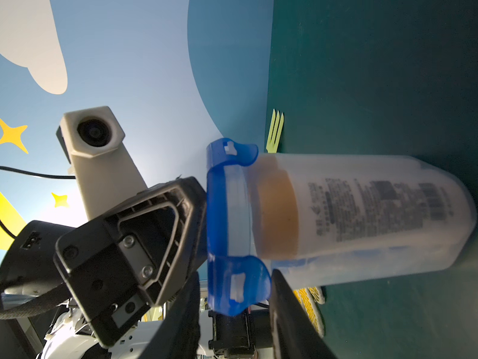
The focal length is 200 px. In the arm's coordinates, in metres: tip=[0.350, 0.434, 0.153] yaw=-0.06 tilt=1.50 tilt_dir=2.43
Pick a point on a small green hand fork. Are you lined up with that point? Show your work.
Small green hand fork: at (276, 126)
Where the gripper would land if it went straight down: (231, 284)
Offset right in the picture: about -0.299 m (measured parallel to the ground, though from here the point appears right of the landing spot)
Offset up in the picture: about 0.198 m
Picture right, in the arm's axes = (cos(yaw), sin(yaw)) = (cos(-0.06), sin(-0.06)) = (0.998, -0.060)
Picture up, in the arm's axes = (-sin(yaw), cos(yaw)) = (0.060, 0.998)
Move = offset right * picture right + offset up * picture up = -0.299 * (0.998, -0.060) + 0.198 * (0.060, 0.998) = (-0.287, 0.216) m
Goal = tip + move = (0.350, 0.434) + (-0.287, 0.216) = (0.063, 0.650) m
Distance to move = sqrt((-0.287)^2 + 0.216^2) = 0.359 m
Lined up (within 0.02 m)? 0.359 >= 0.02, so no
